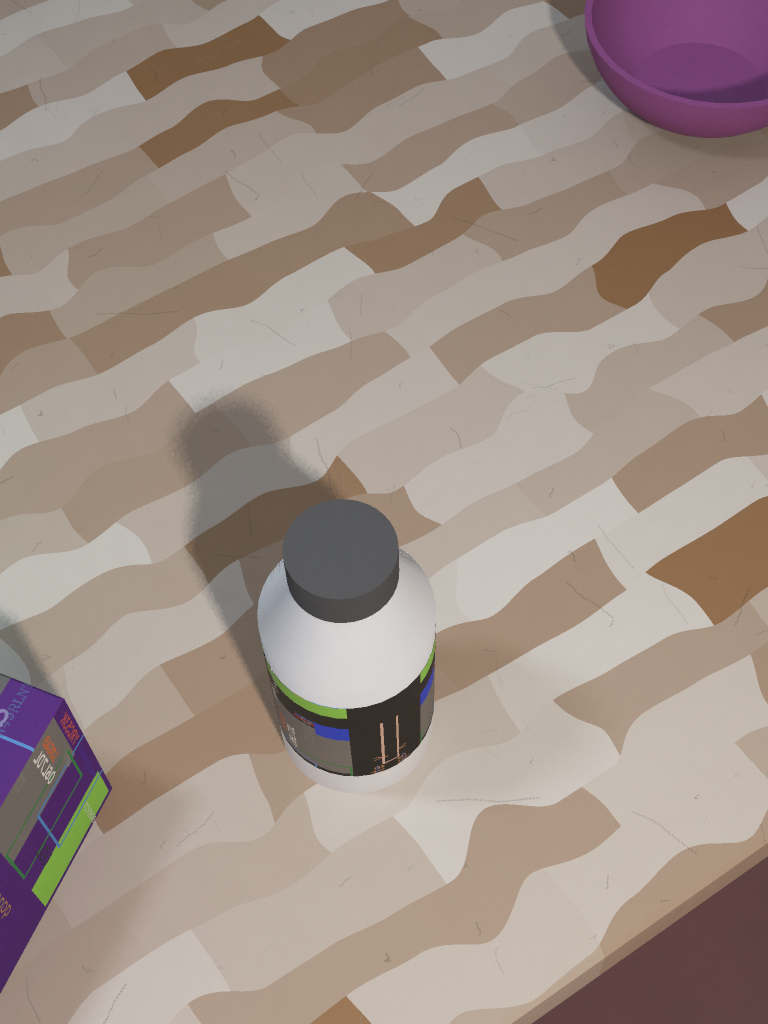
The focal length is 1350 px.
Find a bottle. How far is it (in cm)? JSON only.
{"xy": [350, 648], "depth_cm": 35.7}
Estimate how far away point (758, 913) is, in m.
1.286
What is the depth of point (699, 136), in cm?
56.4
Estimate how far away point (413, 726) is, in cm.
40.4
